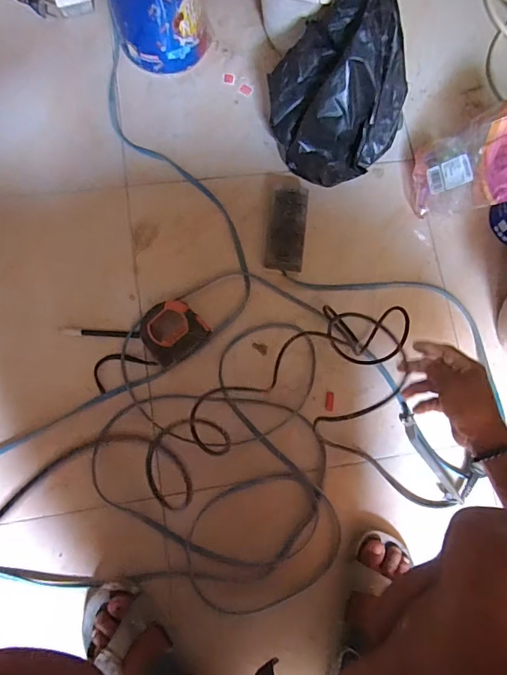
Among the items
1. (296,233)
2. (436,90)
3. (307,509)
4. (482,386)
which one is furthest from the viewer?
(436,90)

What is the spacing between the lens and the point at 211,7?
0.789 m

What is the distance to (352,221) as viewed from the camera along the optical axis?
28.00 inches

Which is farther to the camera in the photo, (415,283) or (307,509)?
(415,283)

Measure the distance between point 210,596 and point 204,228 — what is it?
0.546 m

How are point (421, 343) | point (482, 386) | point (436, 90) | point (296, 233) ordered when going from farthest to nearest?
point (436, 90) > point (296, 233) > point (421, 343) > point (482, 386)

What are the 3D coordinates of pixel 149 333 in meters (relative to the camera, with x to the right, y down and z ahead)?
(-0.146, -0.005, 0.608)

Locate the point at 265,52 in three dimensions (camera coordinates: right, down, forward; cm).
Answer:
(2.3, -49.2, 76.4)

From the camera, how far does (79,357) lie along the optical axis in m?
0.632

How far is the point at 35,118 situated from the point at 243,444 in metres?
0.606

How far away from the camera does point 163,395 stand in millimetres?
631

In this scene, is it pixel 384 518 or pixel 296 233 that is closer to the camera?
pixel 384 518

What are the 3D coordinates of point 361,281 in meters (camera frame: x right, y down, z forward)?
(0.174, -0.090, 0.681)

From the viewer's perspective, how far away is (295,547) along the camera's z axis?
589 millimetres

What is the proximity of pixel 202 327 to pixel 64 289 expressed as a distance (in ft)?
0.711

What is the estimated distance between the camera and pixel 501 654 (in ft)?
0.765

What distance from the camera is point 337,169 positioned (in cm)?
65.4

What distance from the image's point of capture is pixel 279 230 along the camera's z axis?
2.177 ft

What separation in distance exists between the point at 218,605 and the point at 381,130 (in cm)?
74.5

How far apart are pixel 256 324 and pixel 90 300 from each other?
251mm

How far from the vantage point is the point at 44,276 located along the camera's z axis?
0.653 m

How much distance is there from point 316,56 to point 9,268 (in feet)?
1.755
